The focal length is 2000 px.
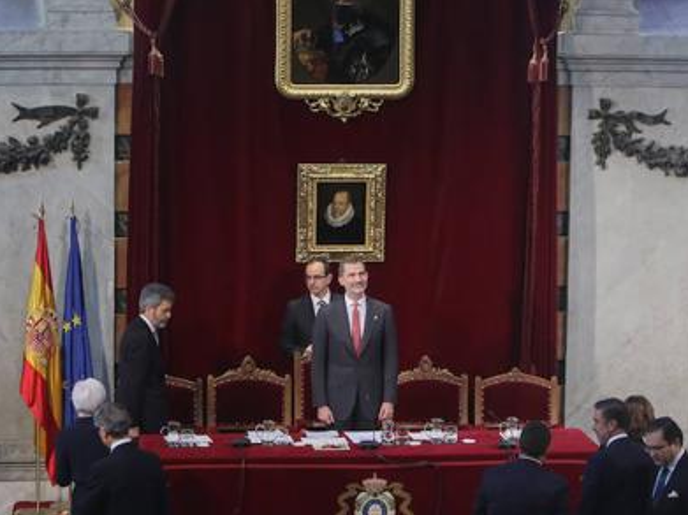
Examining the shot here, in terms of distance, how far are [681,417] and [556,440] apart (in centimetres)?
253

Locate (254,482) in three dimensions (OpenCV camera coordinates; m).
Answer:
(-0.51, 1.27, 11.32)

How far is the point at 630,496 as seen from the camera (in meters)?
10.1

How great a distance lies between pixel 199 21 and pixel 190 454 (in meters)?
3.58

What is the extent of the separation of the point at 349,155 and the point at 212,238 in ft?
3.62

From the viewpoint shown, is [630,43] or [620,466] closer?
[620,466]

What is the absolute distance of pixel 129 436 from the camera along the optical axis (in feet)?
32.3

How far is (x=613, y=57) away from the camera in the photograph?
1394 centimetres

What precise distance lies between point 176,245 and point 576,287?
2.82m

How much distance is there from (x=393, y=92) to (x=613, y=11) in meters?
1.67

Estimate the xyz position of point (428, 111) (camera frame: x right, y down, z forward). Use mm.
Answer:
(584, -1010, 13870)

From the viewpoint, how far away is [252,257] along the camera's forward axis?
45.3 feet

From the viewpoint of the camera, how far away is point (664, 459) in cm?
1006

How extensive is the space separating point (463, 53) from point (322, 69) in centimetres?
98

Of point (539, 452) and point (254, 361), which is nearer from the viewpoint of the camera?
point (539, 452)

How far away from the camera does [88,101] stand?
13.6 meters

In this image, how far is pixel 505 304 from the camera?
14.0 metres

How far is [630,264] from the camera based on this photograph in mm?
14142

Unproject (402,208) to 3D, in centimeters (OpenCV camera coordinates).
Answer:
(40, -34, 1391)

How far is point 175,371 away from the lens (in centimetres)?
1374

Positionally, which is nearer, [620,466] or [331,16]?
[620,466]
